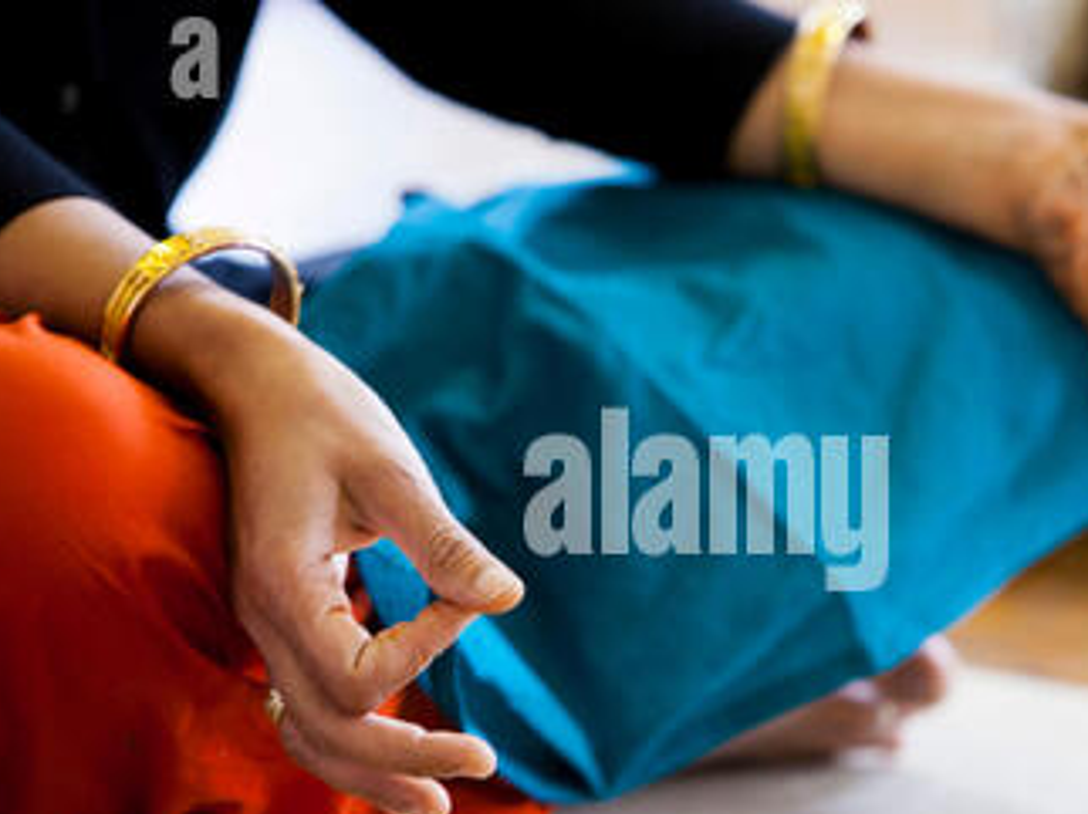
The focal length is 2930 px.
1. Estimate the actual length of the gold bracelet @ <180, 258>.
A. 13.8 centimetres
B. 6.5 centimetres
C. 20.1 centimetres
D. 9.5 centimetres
B. 6.5 centimetres
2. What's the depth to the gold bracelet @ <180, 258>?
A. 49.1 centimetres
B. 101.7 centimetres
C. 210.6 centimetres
B. 101.7 centimetres
